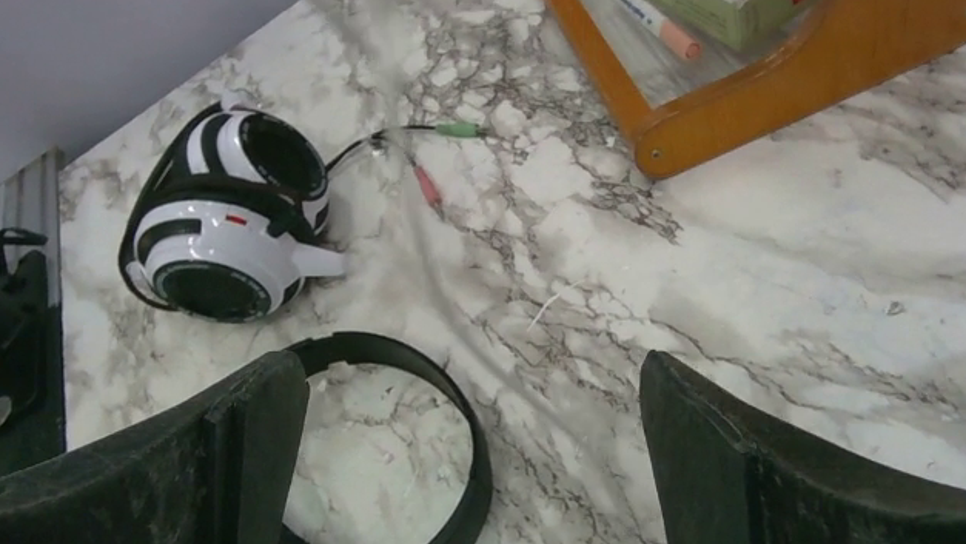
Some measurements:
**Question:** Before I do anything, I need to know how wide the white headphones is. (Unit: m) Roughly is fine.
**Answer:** 0.10 metres

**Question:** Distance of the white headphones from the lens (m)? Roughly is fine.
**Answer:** 0.36 metres

